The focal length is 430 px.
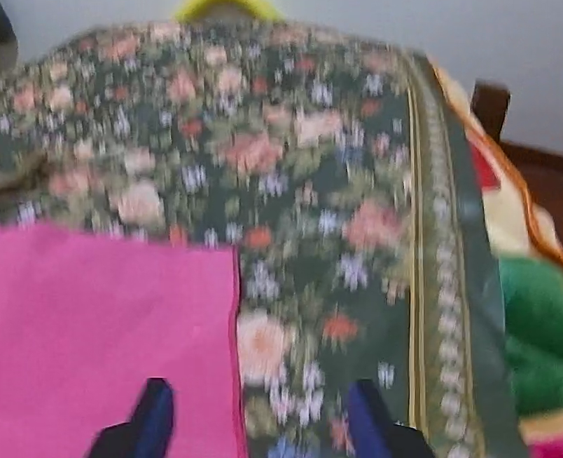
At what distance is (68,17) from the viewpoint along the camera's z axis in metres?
1.314

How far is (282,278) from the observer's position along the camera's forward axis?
0.295m

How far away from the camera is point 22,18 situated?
1.313 m

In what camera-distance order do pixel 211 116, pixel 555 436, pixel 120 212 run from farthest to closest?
pixel 211 116 → pixel 120 212 → pixel 555 436

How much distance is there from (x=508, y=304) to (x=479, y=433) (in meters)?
0.093

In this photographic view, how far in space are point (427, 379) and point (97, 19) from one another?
156.5 centimetres

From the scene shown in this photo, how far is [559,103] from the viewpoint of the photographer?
1.285m

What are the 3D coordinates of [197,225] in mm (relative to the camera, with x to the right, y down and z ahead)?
(-68, -3, 348)

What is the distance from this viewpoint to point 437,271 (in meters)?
0.270

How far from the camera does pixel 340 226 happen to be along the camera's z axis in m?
0.333

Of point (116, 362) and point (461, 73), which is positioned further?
point (461, 73)

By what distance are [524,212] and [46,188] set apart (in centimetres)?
41.0

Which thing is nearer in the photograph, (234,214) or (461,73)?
(234,214)

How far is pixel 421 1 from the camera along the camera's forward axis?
1171 mm

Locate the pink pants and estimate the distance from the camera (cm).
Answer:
[26,355], 21.7 cm

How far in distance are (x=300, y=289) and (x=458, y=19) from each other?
1.279 metres

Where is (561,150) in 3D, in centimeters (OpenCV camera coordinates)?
(107.9, -33.7, 140.2)

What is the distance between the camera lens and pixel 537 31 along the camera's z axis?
3.740ft
